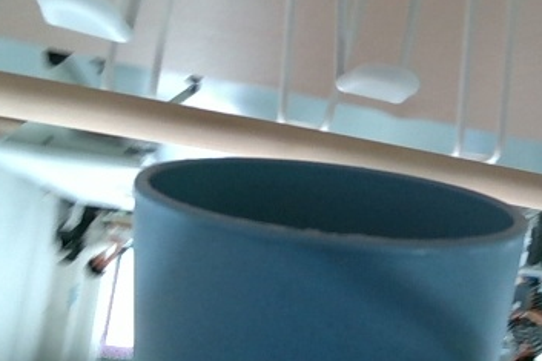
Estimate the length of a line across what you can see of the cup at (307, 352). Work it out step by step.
True size ≈ 6.3 cm
Endpoints: (134, 352), (499, 352)
Apparent size = 499 - 134 = 365 px
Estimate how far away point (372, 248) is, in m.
0.08
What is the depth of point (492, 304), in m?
0.10
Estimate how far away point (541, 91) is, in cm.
58.9
